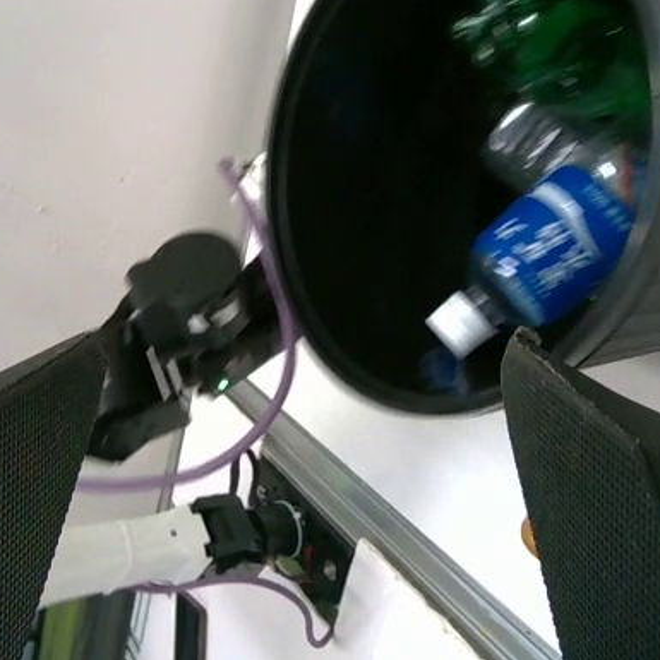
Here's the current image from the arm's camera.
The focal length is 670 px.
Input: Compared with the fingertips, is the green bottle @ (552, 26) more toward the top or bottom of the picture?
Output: top
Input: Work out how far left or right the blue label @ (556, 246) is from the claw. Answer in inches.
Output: right by 4.7 inches
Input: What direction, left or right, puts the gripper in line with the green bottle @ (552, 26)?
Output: right
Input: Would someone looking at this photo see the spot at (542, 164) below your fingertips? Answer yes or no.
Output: no
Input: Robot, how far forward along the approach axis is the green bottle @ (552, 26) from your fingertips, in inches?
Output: 8.4 inches
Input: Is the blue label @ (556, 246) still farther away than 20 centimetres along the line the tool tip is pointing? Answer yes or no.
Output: no
